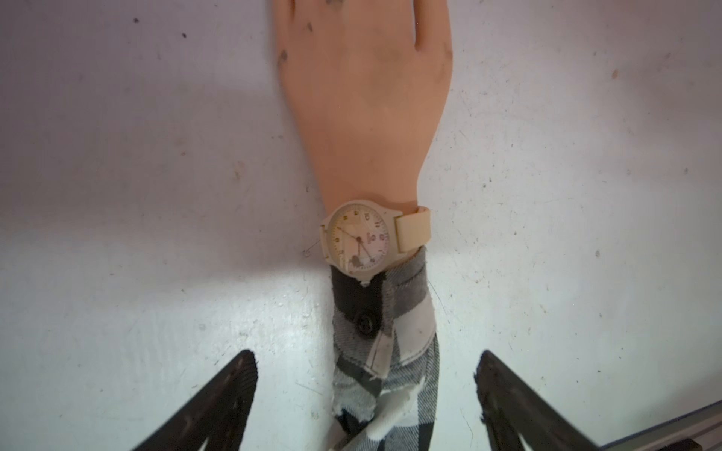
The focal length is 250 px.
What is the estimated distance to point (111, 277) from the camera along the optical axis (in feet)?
0.408

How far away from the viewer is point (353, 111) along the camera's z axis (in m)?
0.111

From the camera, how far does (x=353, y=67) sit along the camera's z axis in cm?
10.8

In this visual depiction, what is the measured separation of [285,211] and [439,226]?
98mm

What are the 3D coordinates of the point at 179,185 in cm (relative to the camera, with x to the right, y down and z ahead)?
(-9.1, -1.7, 12.7)

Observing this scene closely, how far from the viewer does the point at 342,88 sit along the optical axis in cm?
11.0

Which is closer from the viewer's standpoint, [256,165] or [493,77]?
[256,165]

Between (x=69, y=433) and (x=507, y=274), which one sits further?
(x=507, y=274)

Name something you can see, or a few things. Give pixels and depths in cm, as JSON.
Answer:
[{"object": "checked cuff", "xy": [391, 308], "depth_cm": 11.2}, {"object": "table", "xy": [117, 195], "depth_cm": 12.1}, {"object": "watch", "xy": [357, 239], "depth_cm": 10.9}]

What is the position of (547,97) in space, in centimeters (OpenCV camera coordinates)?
(13.2, -8.3, 17.9)

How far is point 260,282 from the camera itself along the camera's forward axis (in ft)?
0.471

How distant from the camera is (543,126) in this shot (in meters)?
0.181

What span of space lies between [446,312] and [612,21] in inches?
9.31

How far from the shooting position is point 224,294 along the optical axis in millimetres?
139

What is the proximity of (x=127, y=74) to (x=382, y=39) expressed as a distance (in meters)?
0.118

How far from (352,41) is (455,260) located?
0.137 meters

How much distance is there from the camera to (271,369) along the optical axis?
0.497ft
